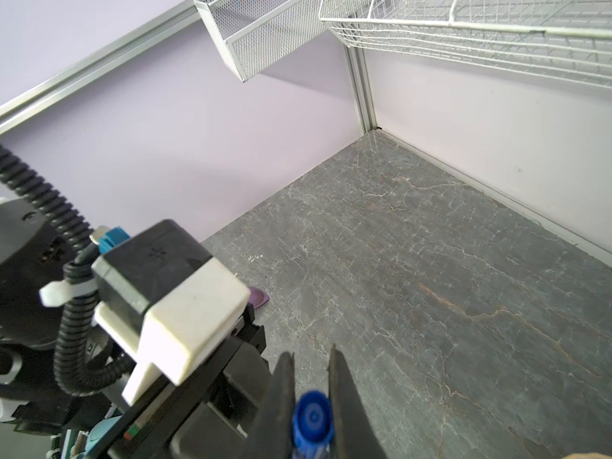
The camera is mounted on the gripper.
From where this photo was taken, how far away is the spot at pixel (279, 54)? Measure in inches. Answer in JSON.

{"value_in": 16.1}

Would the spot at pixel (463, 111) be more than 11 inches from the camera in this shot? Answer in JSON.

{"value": true}

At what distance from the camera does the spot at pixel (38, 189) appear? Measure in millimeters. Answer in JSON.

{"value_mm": 104}

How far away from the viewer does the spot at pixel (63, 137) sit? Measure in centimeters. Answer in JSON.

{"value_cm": 47.9}

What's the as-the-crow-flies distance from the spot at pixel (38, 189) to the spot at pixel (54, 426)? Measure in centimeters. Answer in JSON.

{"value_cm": 47.2}

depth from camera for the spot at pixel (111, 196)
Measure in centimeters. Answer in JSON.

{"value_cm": 56.1}

